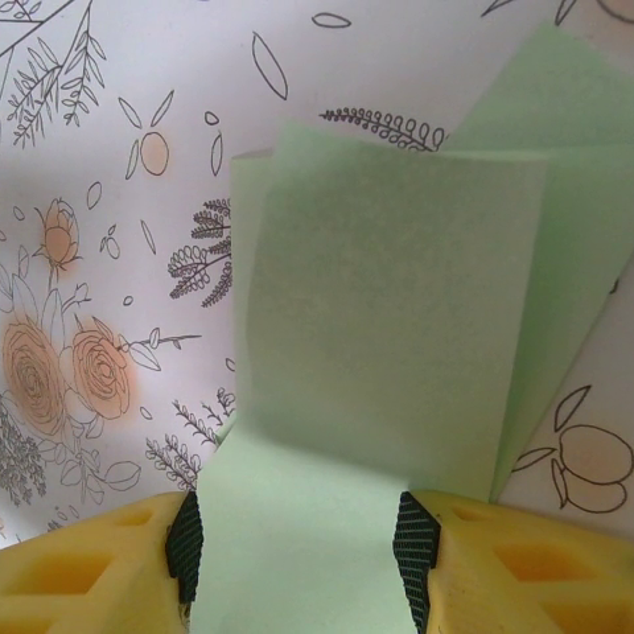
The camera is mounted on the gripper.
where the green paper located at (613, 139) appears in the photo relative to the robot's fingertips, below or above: above
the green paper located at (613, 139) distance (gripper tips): 7.5 centimeters
